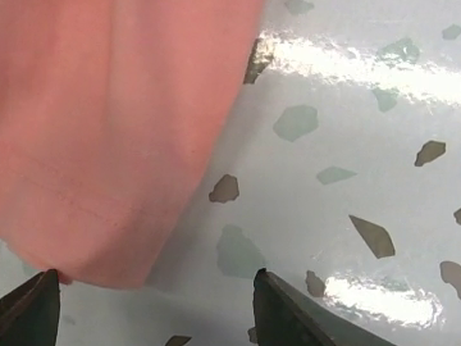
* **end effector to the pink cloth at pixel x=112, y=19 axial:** 6 cm
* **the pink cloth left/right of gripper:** left
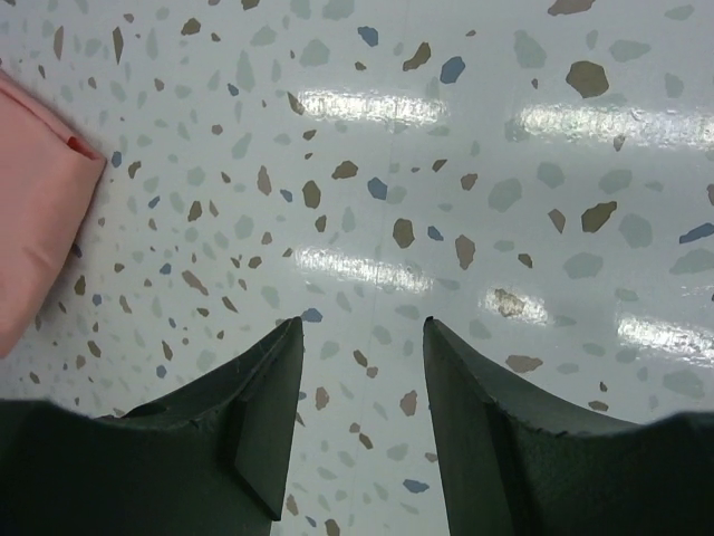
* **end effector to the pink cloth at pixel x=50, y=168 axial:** 22 cm
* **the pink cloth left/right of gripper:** left
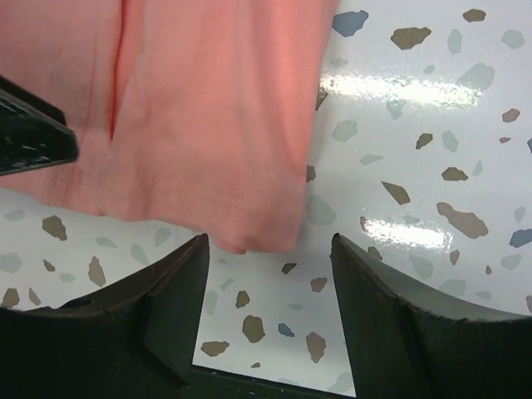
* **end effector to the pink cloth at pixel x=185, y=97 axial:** 7 cm
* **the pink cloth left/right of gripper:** left
